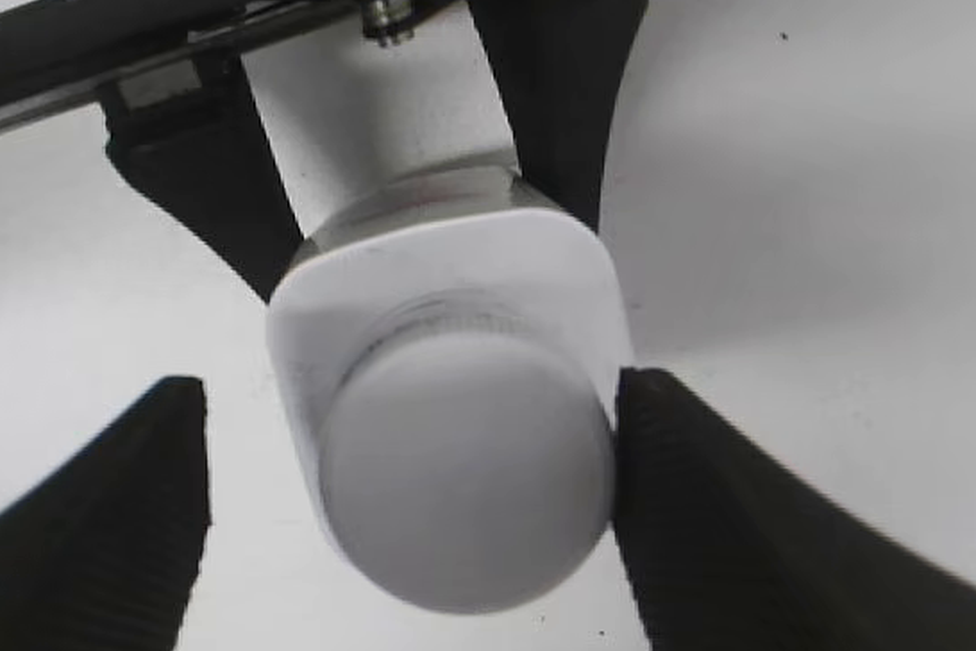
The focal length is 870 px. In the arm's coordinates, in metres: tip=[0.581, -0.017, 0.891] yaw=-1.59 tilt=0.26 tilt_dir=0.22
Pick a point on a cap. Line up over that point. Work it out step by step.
Cap: pixel (462, 476)
Spot straight below the gripper: (412, 439)
Offset right in the image ≈ 0.007 m
Offset up in the image ≈ 0.001 m
Image right, in the arm's axes = (cos(yaw), sin(yaw)) = (cos(-1.59), sin(-1.59)) = (-0.019, -1.000)
Image up, in the arm's axes = (-sin(yaw), cos(yaw)) = (1.000, -0.019)
Move = offset right × image right + offset up × image up = 0.007 × (-0.019, -1.000) + 0.001 × (1.000, -0.019) = (0.001, -0.007) m
Goal = tip + move = (0.581, -0.017) + (0.001, -0.007) = (0.582, -0.024) m
Length of the move = √(0.001² + (-0.007)²) = 0.007 m
Lined up to begin with (within 0.02 m)? 0.007 < 0.02, so yes
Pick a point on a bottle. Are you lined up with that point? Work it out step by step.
Bottle: pixel (444, 279)
Spot straight below the gripper: (412, 439)
Offset right in the image ≈ 0.005 m
Offset up in the image ≈ 0.020 m
Image right, in the arm's axes = (cos(yaw), sin(yaw)) = (cos(-1.59), sin(-1.59)) = (-0.019, -1.000)
Image up, in the arm's axes = (-sin(yaw), cos(yaw)) = (1.000, -0.019)
Move = offset right × image right + offset up × image up = 0.005 × (-0.019, -1.000) + 0.020 × (1.000, -0.019) = (0.020, -0.005) m
Goal = tip + move = (0.581, -0.017) + (0.020, -0.005) = (0.601, -0.022) m
Length of the move = √(0.020² + (-0.005)²) = 0.021 m
Lined up (within 0.02 m)? 0.021 ≥ 0.02, so no
